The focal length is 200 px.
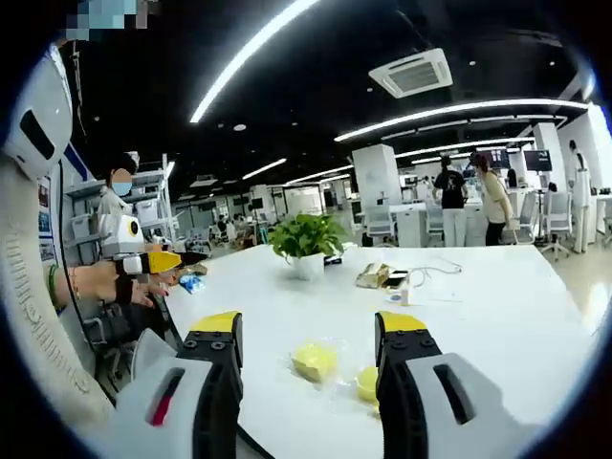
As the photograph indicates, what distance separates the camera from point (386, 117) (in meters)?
3.476

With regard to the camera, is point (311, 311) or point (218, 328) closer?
point (218, 328)

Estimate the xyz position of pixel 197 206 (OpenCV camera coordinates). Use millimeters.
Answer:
(-3261, -604, 5382)

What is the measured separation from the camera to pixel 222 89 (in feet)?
5.956

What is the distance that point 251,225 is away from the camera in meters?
5.663

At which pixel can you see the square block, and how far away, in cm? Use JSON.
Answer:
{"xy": [315, 361], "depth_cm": 36.5}

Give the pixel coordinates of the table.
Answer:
[497, 316]

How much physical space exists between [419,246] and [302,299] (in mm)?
2857

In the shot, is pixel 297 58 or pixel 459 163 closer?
pixel 297 58

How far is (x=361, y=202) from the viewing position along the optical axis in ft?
18.456

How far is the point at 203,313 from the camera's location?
72.9 centimetres

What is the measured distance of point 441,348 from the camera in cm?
32.8

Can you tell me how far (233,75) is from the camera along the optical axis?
160.5cm

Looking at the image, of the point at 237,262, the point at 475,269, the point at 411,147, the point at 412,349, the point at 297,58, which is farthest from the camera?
the point at 411,147

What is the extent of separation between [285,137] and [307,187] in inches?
66.07

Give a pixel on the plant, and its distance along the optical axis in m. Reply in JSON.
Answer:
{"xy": [306, 243], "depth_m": 0.854}

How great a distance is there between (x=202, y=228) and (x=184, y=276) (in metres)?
4.824

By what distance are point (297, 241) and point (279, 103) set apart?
8.992 ft

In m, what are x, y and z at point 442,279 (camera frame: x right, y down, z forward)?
(0.532, 0.210, 0.645)

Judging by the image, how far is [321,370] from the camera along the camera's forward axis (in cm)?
35.4
